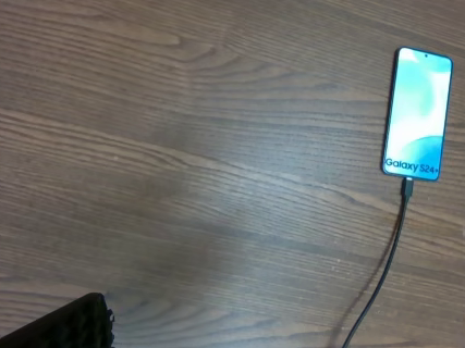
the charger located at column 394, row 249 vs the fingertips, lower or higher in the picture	higher
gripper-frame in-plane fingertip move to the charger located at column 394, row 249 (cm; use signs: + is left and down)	(-13.8, 18.1)
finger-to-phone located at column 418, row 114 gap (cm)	39.6
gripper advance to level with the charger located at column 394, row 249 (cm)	28.1
